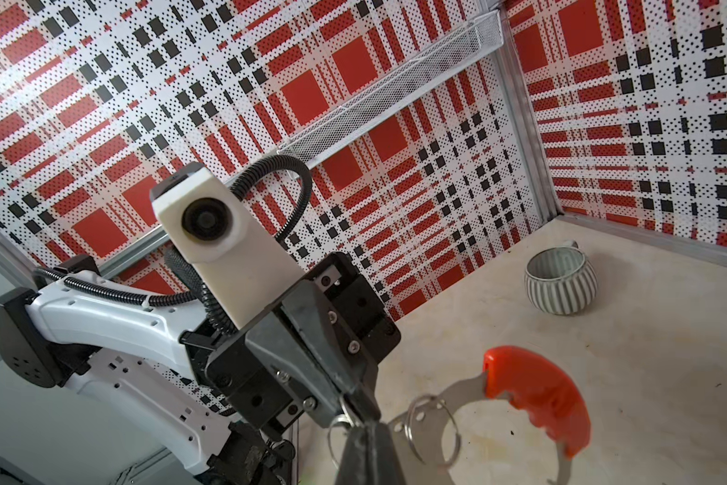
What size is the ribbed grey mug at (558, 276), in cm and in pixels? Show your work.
True span ≈ 10.8 cm
Edges: (547, 249), (573, 313)
Span in the image = √((573 - 547)² + (313 - 249)²) = 69 px
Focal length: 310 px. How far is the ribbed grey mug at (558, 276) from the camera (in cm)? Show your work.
Depth = focal length · true span / span in the image = 310 · 10.8 / 69 = 48.5 cm
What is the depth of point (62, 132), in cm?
55.3
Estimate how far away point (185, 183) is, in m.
0.147
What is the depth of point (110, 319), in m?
0.317
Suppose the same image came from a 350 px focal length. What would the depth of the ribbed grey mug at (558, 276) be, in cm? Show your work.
Depth = focal length · true span / span in the image = 350 · 10.8 / 69 = 54.8 cm
